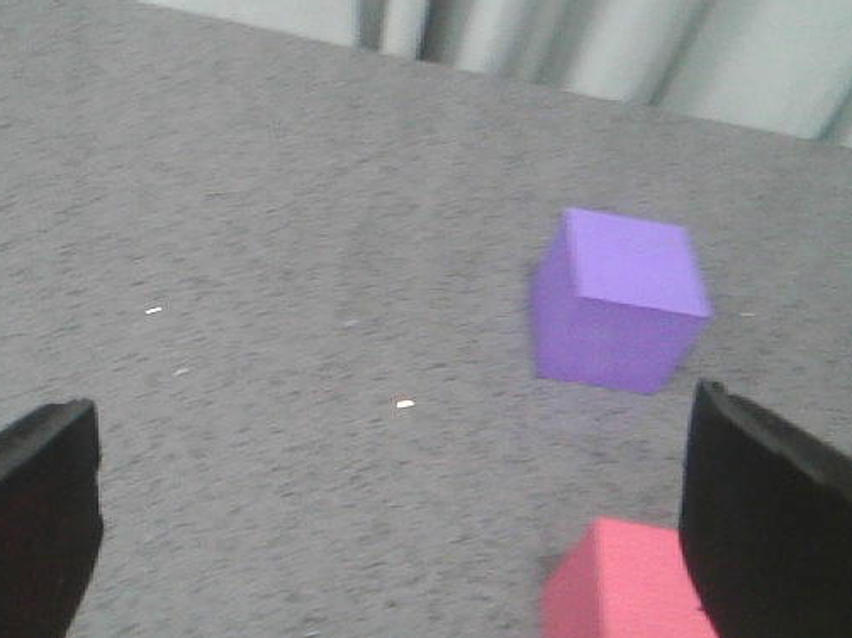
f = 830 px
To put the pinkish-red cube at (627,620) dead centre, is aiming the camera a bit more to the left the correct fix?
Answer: no
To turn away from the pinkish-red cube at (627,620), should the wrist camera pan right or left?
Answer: left
